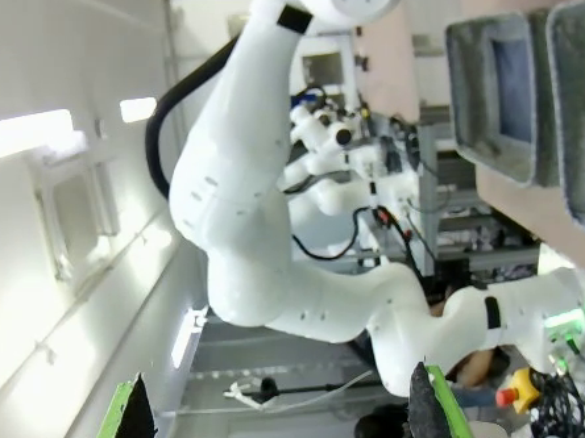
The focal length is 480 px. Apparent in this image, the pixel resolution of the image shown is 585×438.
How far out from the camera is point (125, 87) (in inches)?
155.55

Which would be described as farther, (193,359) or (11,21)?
(193,359)

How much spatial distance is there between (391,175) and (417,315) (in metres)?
1.24

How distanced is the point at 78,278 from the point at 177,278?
6.532ft

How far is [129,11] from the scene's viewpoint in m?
4.18

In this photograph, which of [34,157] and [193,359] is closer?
[34,157]

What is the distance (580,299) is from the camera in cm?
74.9

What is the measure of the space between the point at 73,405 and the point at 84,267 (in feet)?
2.91

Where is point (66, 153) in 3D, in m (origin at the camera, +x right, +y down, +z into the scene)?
(-1.404, -0.435, 2.782)

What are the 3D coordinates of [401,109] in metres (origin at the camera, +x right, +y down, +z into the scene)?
(0.433, -0.435, 1.853)

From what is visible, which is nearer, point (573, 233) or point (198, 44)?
point (573, 233)

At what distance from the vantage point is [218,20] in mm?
5559

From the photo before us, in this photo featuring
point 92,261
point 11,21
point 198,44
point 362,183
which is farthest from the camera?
point 198,44

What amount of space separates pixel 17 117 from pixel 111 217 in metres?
1.21

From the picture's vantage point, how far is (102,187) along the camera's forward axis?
322.1 centimetres

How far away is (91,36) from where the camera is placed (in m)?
3.30

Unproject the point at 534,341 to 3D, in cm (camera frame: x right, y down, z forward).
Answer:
(43.6, 20.8, 76.9)

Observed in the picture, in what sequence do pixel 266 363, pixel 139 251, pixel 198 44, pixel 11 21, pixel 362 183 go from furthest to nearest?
pixel 198 44
pixel 266 363
pixel 139 251
pixel 11 21
pixel 362 183

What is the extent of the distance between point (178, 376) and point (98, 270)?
1.67 metres

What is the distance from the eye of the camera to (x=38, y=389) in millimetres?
2065

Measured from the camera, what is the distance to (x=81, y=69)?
121.85 inches

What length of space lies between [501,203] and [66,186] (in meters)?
2.62

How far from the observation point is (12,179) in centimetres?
216.1
